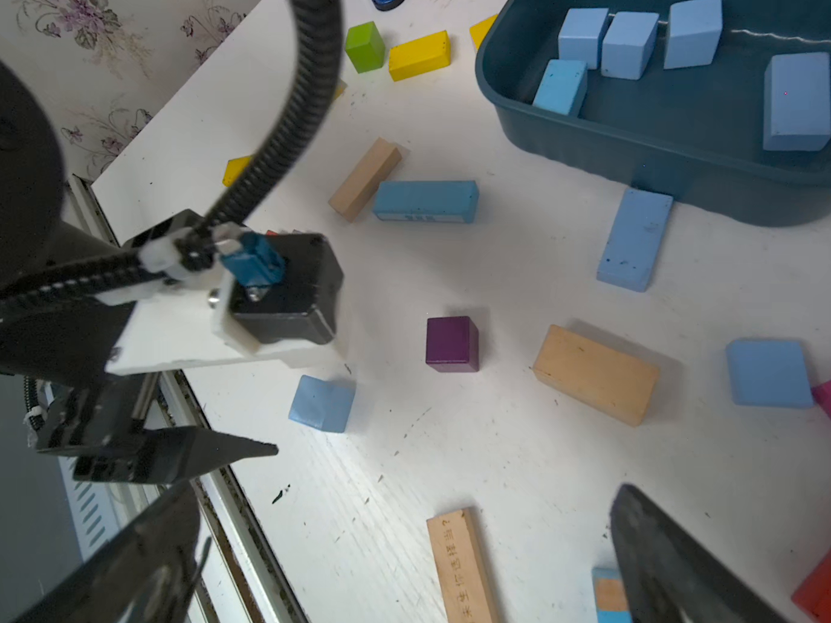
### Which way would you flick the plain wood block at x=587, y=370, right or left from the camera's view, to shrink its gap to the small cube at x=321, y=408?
left

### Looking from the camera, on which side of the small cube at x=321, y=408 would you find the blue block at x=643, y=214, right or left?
right

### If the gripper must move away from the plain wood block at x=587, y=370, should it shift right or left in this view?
left

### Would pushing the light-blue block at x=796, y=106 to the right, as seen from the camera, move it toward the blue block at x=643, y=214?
no

